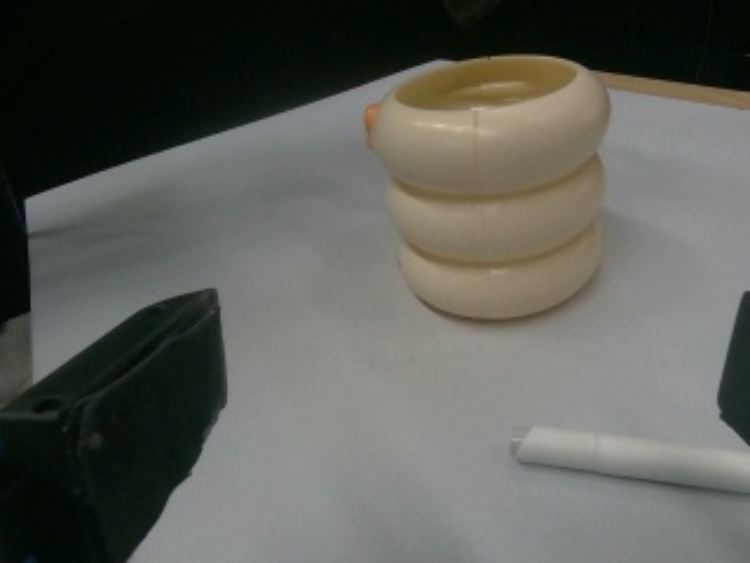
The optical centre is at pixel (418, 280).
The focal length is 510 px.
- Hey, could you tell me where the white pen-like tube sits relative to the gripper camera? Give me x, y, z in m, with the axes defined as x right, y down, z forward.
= (0.090, 0.058, 0.157)
